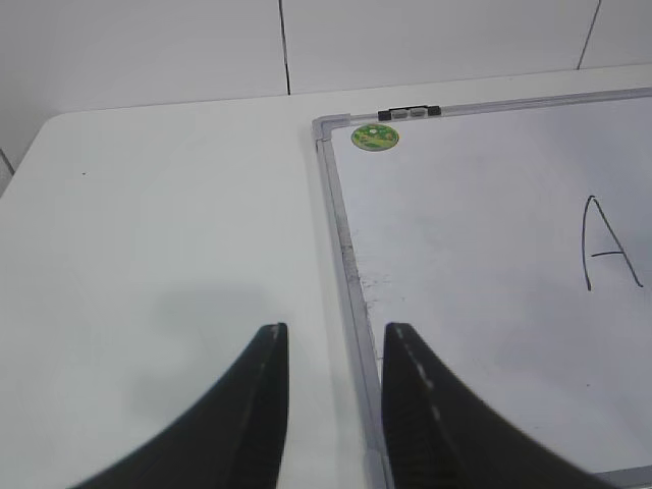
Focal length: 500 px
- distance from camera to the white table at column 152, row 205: 507 millimetres
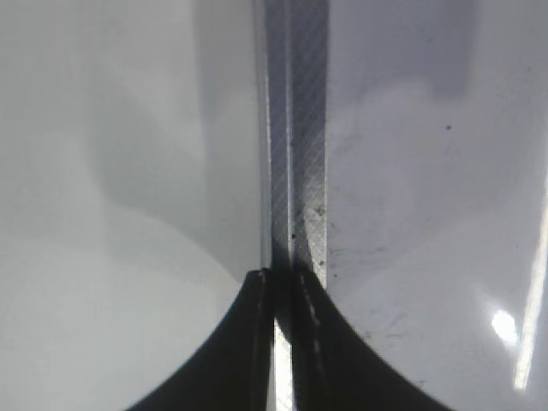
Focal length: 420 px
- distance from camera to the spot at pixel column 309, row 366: 76 millimetres
